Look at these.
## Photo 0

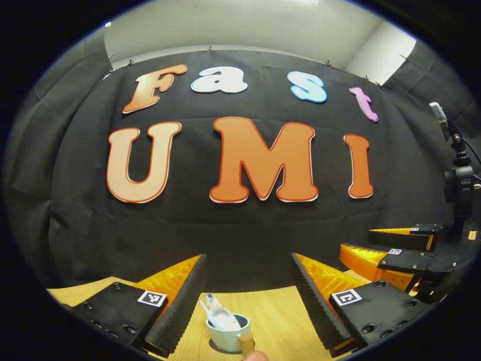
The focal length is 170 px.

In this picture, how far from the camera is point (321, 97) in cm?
62.6 cm

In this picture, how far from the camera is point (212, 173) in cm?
52.1 cm

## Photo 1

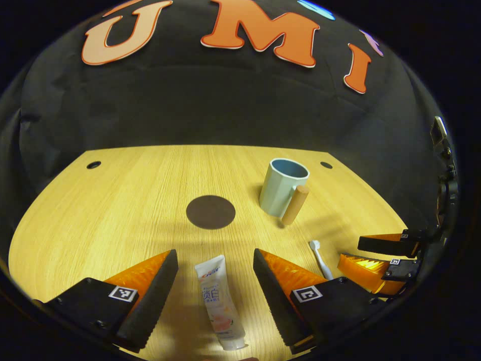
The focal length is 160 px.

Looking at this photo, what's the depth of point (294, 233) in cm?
23.4 cm

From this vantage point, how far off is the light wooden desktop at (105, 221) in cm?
17.8 cm

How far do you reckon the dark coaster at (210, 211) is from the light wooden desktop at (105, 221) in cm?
18.0 cm

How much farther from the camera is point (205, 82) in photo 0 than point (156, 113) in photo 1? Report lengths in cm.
24.0 cm

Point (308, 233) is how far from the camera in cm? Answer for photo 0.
52.8 cm

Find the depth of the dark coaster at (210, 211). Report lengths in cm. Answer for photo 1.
24.7 cm

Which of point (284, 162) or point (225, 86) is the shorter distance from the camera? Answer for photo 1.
Point (284, 162)

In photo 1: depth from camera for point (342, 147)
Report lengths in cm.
56.7 cm

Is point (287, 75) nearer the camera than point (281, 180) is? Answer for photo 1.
No

